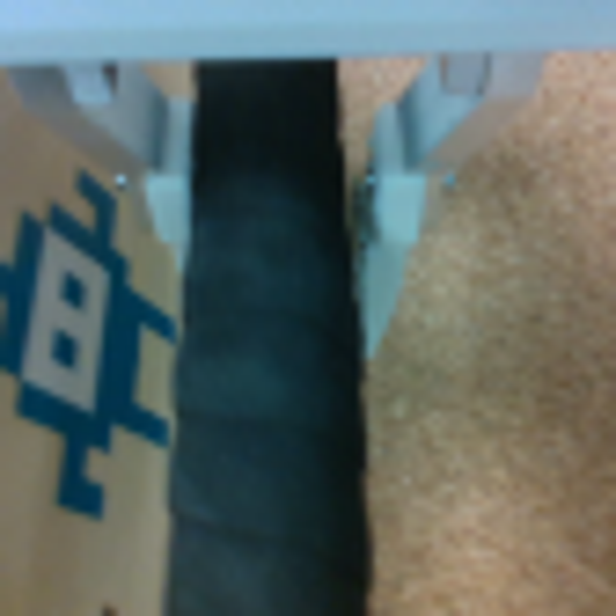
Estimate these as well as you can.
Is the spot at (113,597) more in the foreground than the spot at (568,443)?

Yep.

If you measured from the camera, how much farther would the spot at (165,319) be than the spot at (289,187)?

7.3 cm.

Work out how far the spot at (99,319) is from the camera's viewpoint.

18.4 cm.

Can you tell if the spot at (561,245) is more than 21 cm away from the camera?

Yep.

